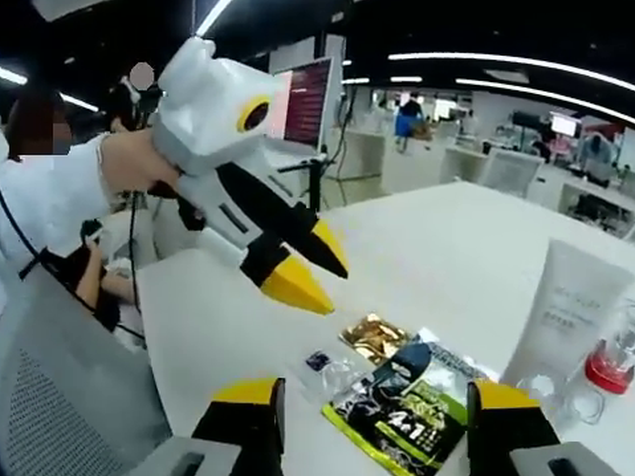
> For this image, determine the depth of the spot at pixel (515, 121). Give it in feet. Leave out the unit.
12.2
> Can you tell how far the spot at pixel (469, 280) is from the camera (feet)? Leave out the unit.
1.3
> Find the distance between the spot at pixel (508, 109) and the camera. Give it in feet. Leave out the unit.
12.5
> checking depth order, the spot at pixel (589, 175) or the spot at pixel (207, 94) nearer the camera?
spot at pixel (207, 94)
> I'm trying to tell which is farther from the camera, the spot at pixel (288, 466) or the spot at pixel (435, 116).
spot at pixel (435, 116)
